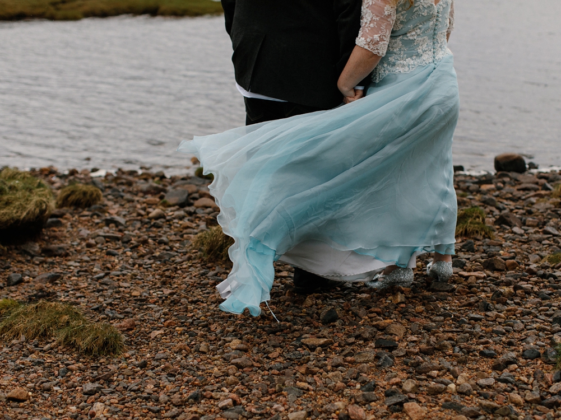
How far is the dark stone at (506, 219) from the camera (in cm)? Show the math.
Opposite edges: (495, 219), (522, 224)
Physical span ≈ 28.0 cm
Span in the image = √((522 − 495)² + (224 − 219)²) = 27 px
Focal length ≈ 600 px
Distance = focal length × physical span / span in the image = 600 × 28.0 / 27 = 622.2 cm
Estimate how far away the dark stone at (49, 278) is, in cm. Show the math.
Opposite edges: (34, 280), (61, 276)
Physical span ≈ 23.7 cm
Span in the image = √((61 − 34)² + (280 − 276)²) = 27 px
Distance = focal length × physical span / span in the image = 600 × 23.7 / 27 = 526.7 cm
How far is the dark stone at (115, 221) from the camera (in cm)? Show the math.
Opposite edges: (104, 219), (125, 223)
Physical span ≈ 23.9 cm
Span in the image = √((125 − 104)² + (223 − 219)²) = 21 px
Distance = focal length × physical span / span in the image = 600 × 23.9 / 21 = 682.9 cm
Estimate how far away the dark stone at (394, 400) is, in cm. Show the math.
Opposite edges: (384, 401), (407, 397)
Physical span ≈ 12.9 cm
Span in the image = √((407 − 384)² + (401 − 397)²) = 23 px
Distance = focal length × physical span / span in the image = 600 × 12.9 / 23 = 336.5 cm
